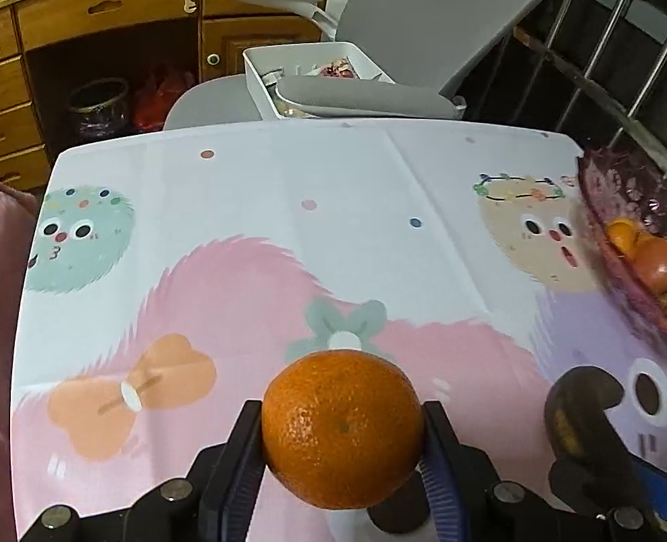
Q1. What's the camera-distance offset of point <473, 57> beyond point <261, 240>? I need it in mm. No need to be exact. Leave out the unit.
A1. 208

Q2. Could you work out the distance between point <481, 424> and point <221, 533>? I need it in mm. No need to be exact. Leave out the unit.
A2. 217

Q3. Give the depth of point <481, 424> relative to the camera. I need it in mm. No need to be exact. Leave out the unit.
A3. 241

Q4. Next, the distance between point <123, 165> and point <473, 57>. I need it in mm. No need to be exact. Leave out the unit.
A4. 474

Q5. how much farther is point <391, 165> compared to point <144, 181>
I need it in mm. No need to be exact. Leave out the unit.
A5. 58

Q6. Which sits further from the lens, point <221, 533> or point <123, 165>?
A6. point <123, 165>

